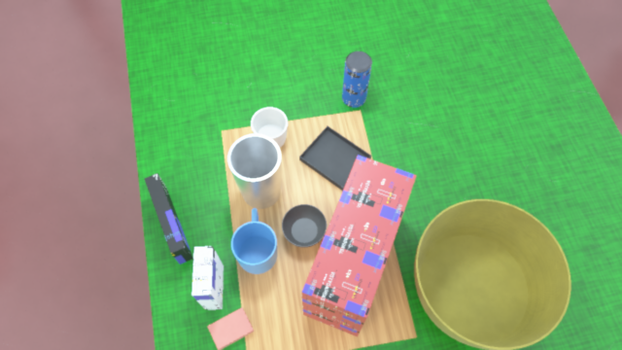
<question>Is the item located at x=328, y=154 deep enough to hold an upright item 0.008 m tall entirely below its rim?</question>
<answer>Yep</answer>
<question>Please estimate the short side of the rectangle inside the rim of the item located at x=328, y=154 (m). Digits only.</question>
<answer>0.091</answer>
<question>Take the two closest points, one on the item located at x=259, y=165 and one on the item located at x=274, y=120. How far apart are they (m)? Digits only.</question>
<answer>0.045</answer>
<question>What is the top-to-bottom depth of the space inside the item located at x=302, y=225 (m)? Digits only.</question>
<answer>0.031</answer>
